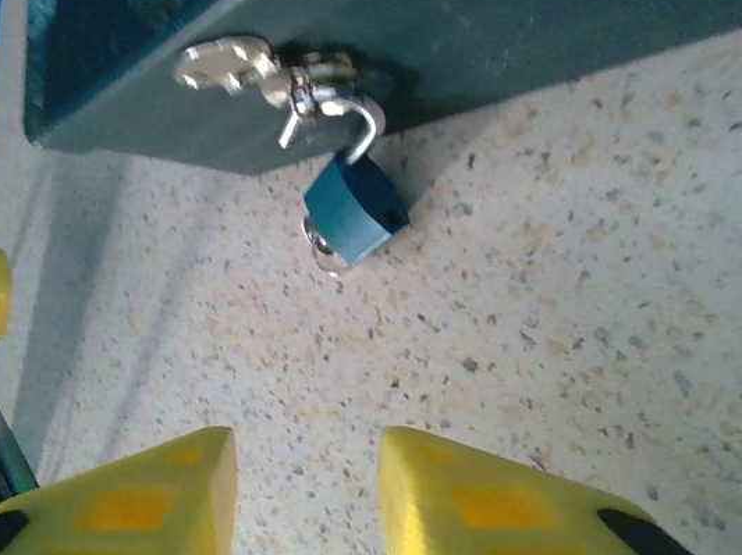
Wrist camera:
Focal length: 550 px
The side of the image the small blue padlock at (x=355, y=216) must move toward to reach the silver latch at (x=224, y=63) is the left.
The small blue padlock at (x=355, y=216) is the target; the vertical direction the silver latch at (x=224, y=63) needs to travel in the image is down.
